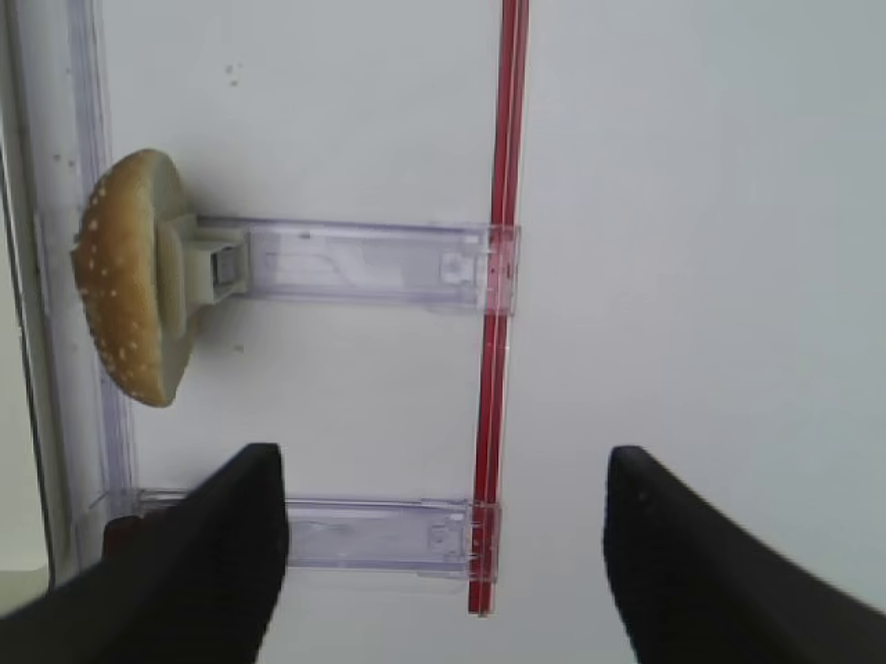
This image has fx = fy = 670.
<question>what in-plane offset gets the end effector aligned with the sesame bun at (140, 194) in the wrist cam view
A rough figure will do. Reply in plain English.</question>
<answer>Correction is 9 centimeters to the left and 3 centimeters up.</answer>
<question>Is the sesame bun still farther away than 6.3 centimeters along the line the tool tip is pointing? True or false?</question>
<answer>true</answer>
